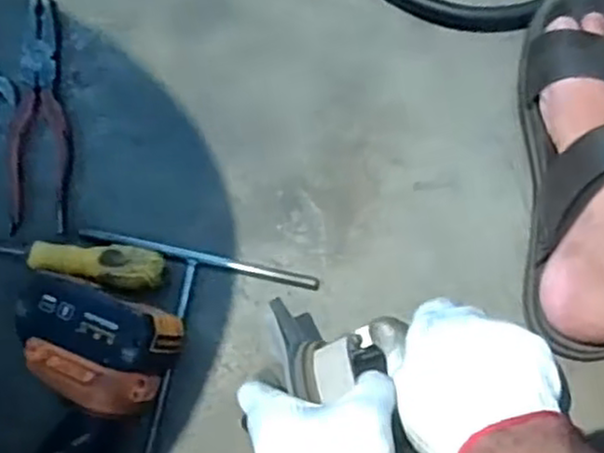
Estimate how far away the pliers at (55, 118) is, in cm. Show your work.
Opposite edges: (56, 4), (56, 224)
Real size parallel to the image plane ≈ 17.8 cm
Size in pixels = 224 - 4 = 220 px
Focal length ≈ 720 px
Depth = focal length × real size / size in pixels = 720 × 17.8 / 220 = 58.3 cm
